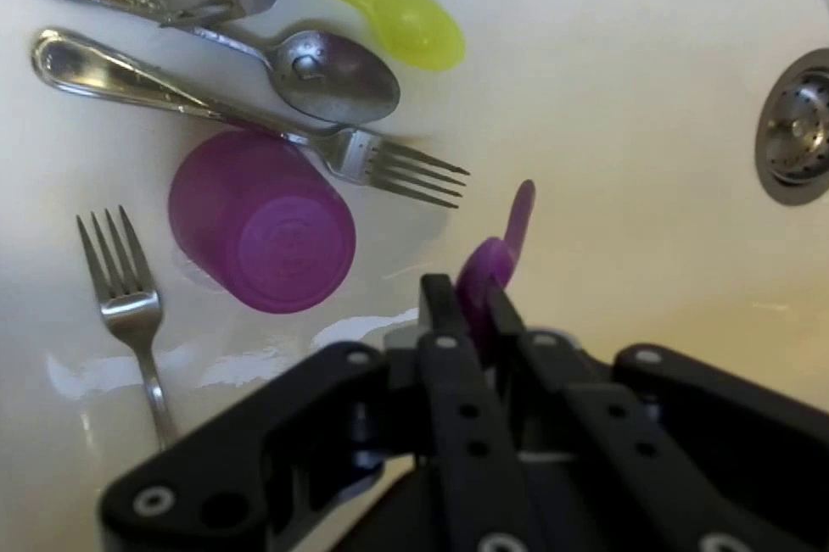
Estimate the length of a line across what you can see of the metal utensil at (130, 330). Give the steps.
Real size ≈ 2.3 cm
Opposite edges: (113, 335), (161, 322)
Size in the image = sqrt((161 - 113)^2 + (335 - 322)^2) = 50 px
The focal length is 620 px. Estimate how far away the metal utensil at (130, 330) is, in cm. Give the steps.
Depth = focal length * real size / size in the image = 620 * 2.3 / 50 = 28.5 cm
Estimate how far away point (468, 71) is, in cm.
34.2
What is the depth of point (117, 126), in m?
0.29
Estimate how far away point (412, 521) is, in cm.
8.4
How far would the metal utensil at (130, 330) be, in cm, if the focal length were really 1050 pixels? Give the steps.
Depth = focal length * real size / size in the image = 1050 * 2.3 / 50 = 48.3 cm
